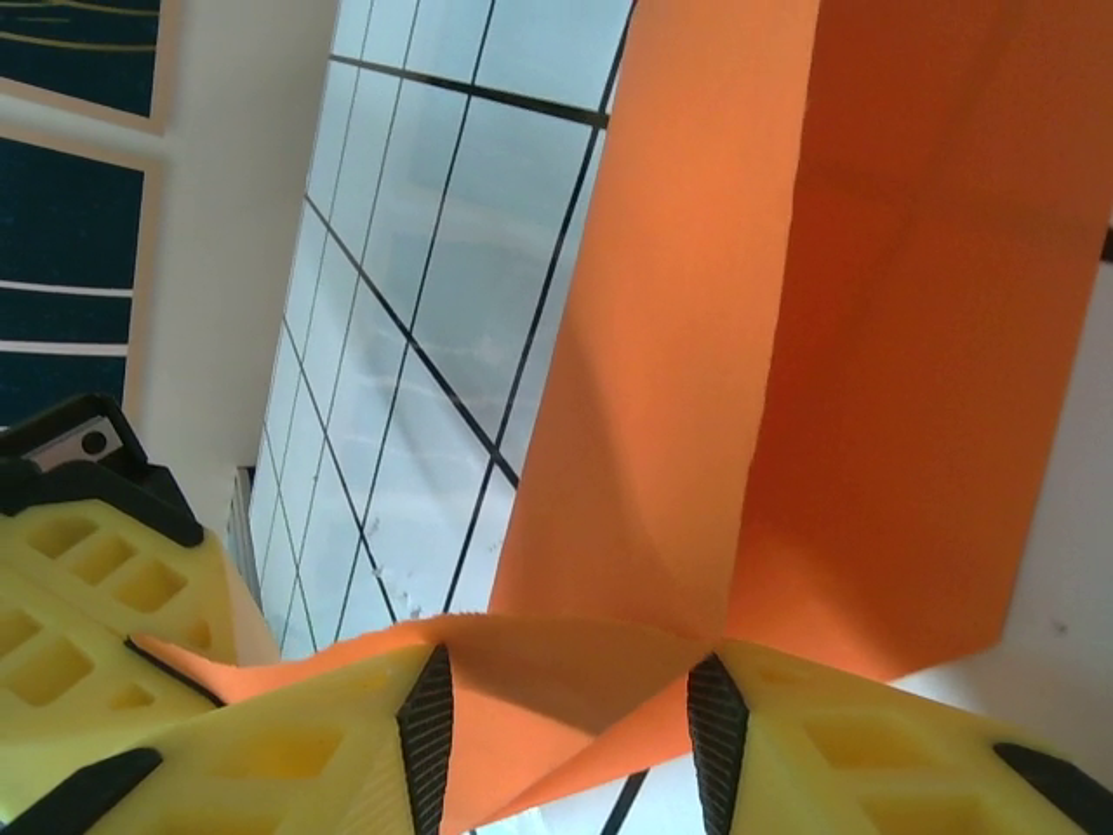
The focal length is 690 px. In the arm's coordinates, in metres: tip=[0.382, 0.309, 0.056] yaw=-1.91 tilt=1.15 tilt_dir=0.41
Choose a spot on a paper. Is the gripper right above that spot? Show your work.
Paper: at (835, 313)
Going straight down, the gripper lands at: (571, 678)
Error right in the image: about 0.022 m
Error up in the image: about 0.054 m
Image right, in the arm's axes = (cos(yaw), sin(yaw)) = (cos(-1.91), sin(-1.91)) = (-0.333, -0.943)
Image up, in the arm's axes = (-sin(yaw), cos(yaw)) = (0.943, -0.333)
Move = error right * image right + error up * image up = 0.022 * (-0.333, -0.943) + 0.054 * (0.943, -0.333) = (0.044, -0.039) m
New position = tip + move = (0.382, 0.309) + (0.044, -0.039) = (0.426, 0.270) m
Length of the move = sqrt(0.044^2 + (-0.039)^2) = 0.059 m
Lined up (within 0.02 m)? 0.059 >= 0.02, so no
